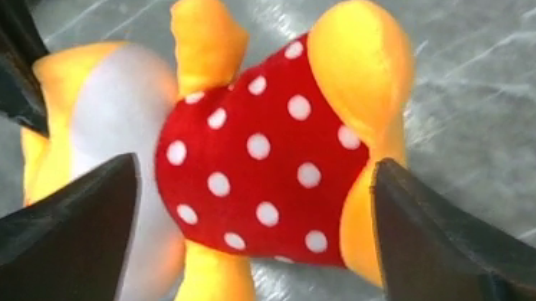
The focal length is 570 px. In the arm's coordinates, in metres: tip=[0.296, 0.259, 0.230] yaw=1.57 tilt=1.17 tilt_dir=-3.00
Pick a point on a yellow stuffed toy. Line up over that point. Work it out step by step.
Yellow stuffed toy: pixel (259, 159)
Going straight down, the gripper lands at: (295, 186)
Gap right in the image ≈ -0.012 m
Gap up in the image ≈ 0.009 m
Image right, in the arm's axes = (cos(yaw), sin(yaw)) = (cos(1.57), sin(1.57)) = (0.001, 1.000)
Image up, in the arm's axes = (-sin(yaw), cos(yaw)) = (-1.000, 0.001)
Move = gap right * image right + gap up * image up = -0.012 * (0.001, 1.000) + 0.009 * (-1.000, 0.001) = (-0.009, -0.012) m
Goal = tip + move = (0.296, 0.259) + (-0.009, -0.012) = (0.287, 0.247) m
Distance to move = sqrt((-0.009)^2 + (-0.012)^2) = 0.015 m
Lined up already (within 0.02 m)? 0.015 < 0.02, so yes
